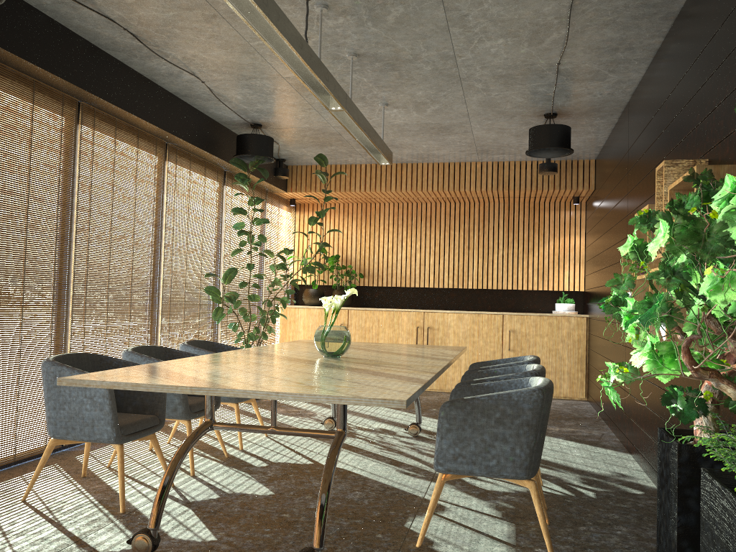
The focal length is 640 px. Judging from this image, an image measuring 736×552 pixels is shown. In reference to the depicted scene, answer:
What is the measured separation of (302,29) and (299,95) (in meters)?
1.63

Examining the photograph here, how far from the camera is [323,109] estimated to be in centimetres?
710

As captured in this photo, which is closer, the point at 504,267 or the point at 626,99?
the point at 626,99

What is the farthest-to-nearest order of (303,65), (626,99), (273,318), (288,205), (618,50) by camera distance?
1. (288,205)
2. (273,318)
3. (626,99)
4. (618,50)
5. (303,65)

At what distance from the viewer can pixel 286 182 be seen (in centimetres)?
1010

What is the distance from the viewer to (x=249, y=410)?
782 cm

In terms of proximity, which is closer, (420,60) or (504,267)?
(420,60)

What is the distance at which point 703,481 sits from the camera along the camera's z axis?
193 cm

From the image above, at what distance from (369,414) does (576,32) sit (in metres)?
4.83

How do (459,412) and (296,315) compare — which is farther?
(296,315)

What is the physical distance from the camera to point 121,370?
3680 mm

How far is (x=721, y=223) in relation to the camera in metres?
1.16

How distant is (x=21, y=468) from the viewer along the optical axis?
4938 mm

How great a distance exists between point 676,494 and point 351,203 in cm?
907

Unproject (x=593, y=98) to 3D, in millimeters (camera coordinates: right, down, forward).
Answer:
(2287, -1798, 6470)

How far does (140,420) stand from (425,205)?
7207mm

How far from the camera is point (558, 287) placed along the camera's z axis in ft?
34.1

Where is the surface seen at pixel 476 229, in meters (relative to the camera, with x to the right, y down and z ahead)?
(1.79, -0.77, 10.54)

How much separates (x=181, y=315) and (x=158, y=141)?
199cm

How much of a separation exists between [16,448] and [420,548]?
3.48m

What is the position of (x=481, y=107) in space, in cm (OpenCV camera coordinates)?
(122, -181, 686)

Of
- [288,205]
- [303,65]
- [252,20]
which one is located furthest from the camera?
[288,205]

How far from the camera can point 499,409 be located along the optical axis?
3.51 m
